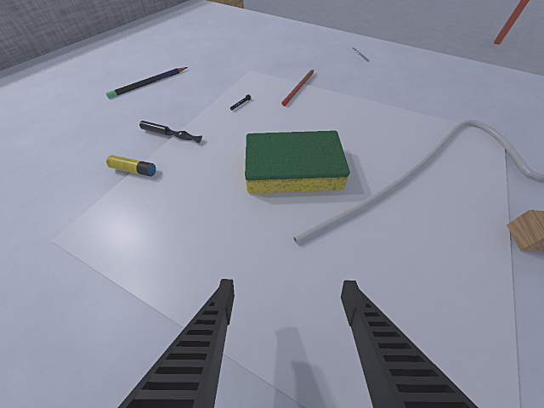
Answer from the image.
distance camera pixel (266, 277)
(Unit: centimetres)
Answer:
19.5
I need to know: is the cube at pixel (529, 230) nearer the camera than the bolt at pixel (240, 102) is?
Answer:
yes
Hey, which is nearer the camera, the sponge at pixel (295, 161) or pixel (87, 102)?
Answer:
sponge at pixel (295, 161)
which is nearer, the pencil at pixel (297, 88) or the battery at pixel (131, 165)
Answer:
battery
Need to know how much deeper pixel (450, 138) is than pixel (277, 158). (Unit: centimetres)
Answer:
5.5
Depth reading at pixel (378, 35), in centimetres?
Answer:
205.6
How far does the camera sit from pixel (138, 242), in centimetres?
Answer:
21.4
How far is the cube at pixel (529, 230) to the bolt at pixel (240, 102), in centimetres?
Answer:
33.2
